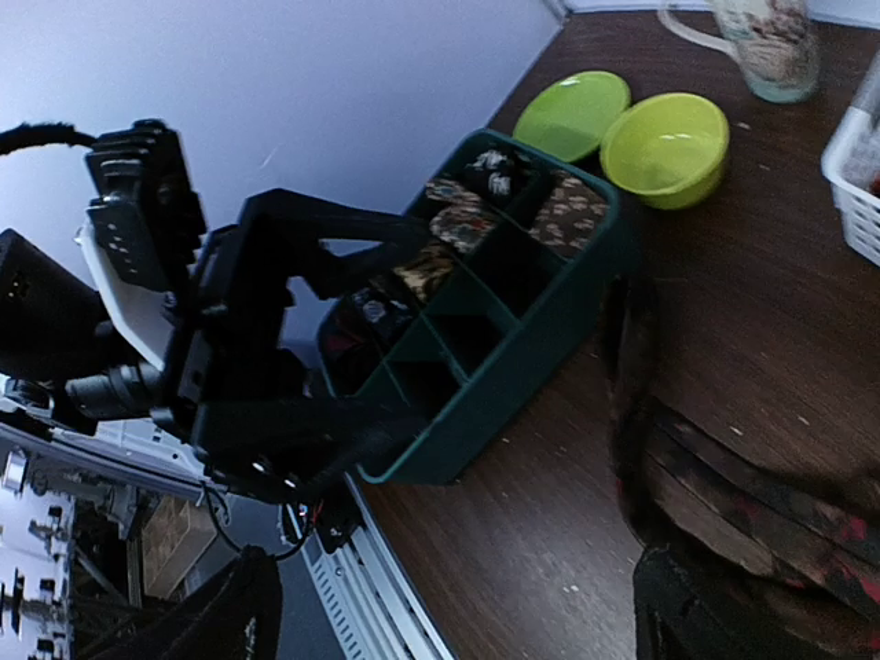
In an image editor, if I drag the gripper horizontally until it overlaps the mug, which direction, left or right, do I drag? Return JSON. -> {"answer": "right"}
The mug would fall on which page of a book spread, right or left, if the image is printed mirrored? Return JSON. -> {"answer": "left"}
